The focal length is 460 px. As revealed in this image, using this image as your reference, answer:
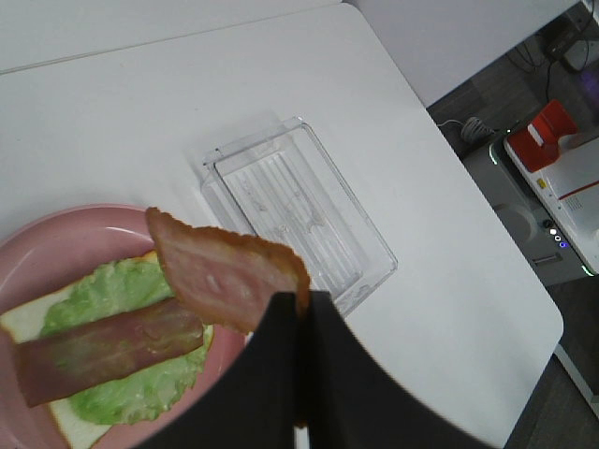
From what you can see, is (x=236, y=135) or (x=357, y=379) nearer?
(x=357, y=379)

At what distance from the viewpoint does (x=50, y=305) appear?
0.33m

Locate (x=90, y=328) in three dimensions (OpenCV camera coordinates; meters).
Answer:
(-0.148, 0.089, 0.332)

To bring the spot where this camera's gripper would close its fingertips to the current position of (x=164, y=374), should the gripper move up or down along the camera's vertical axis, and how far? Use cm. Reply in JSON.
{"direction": "down", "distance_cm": 9.6}

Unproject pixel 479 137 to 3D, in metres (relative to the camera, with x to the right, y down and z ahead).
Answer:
(0.828, -0.301, 2.114)

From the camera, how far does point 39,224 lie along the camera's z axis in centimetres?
34.4

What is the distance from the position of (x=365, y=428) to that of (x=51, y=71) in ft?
1.50

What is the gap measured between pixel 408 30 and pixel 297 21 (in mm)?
171

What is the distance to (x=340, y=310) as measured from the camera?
17.64 inches

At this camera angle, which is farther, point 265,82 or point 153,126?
point 265,82

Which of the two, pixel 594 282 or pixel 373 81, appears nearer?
pixel 373 81

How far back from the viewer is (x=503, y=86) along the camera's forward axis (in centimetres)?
248.3

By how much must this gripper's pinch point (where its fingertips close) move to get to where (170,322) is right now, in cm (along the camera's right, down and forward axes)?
(-9.8, 6.0, 23.9)

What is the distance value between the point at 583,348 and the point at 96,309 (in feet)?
7.39

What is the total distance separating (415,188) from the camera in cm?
63.3

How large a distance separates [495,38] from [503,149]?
1280 mm

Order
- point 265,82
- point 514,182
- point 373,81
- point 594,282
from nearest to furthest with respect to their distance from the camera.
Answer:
point 265,82 → point 373,81 → point 514,182 → point 594,282

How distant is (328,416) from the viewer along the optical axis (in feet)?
0.23

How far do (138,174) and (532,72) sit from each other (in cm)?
285.5

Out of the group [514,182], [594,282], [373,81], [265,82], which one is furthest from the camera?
[594,282]

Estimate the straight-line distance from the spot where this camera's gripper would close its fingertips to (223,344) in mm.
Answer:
296

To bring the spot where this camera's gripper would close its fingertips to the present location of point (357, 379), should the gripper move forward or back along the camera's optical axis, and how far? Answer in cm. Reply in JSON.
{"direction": "back", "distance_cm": 4.3}

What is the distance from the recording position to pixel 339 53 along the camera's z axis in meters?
0.66

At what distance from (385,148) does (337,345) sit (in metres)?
0.56

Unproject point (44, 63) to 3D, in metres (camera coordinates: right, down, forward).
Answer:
(-0.231, -0.129, 0.426)

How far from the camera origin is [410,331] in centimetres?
53.3

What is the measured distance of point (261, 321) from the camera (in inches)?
3.92
